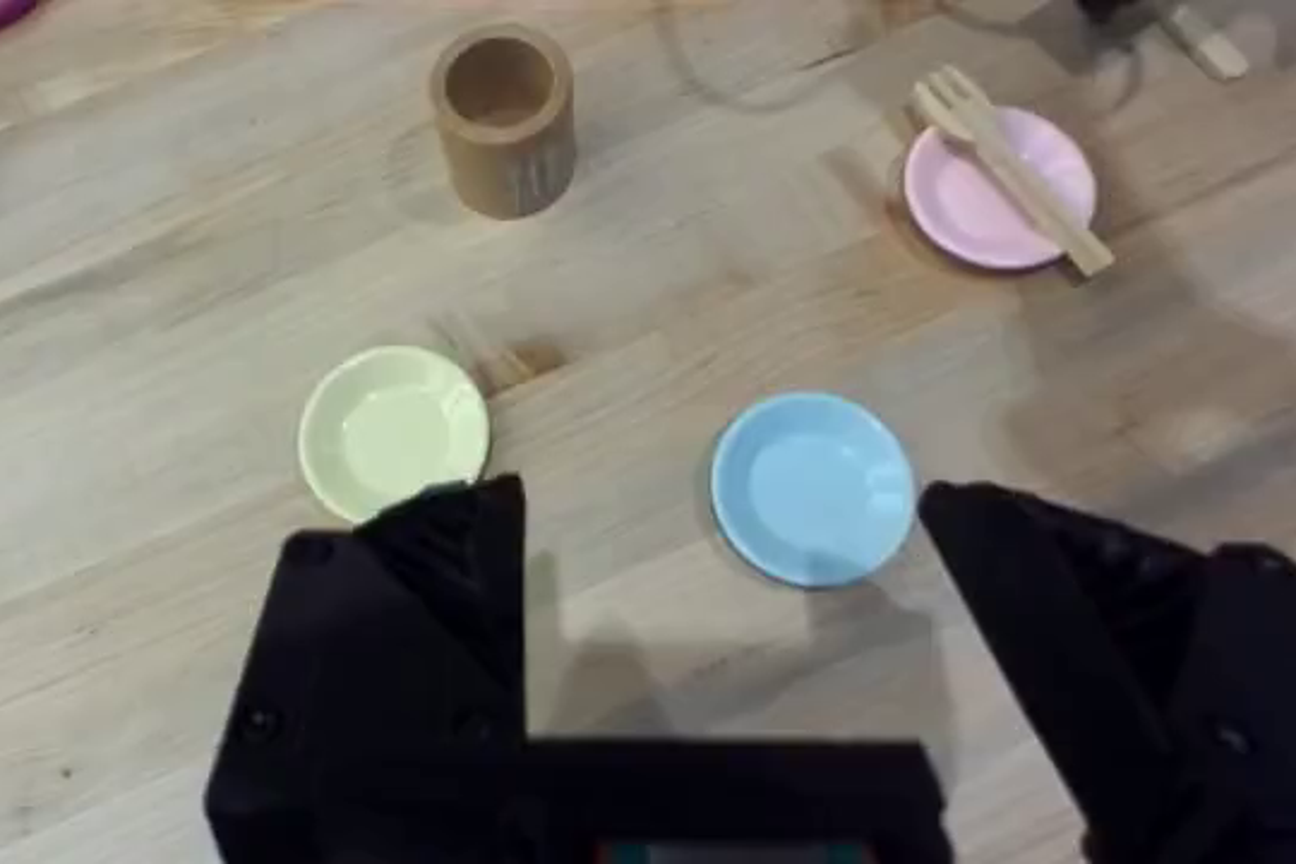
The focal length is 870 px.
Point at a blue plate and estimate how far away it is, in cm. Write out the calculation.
Position in the image: (812, 488)
Opposite edges: (812, 392), (812, 586)
Size in pixels = 586 - 392 = 194 px
Real size ≈ 7.9 cm
Depth = focal length · real size / size in pixels = 870 · 7.9 / 194 = 35.4 cm
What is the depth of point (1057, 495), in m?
0.351
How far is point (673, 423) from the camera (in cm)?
36.9
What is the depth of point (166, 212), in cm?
41.1
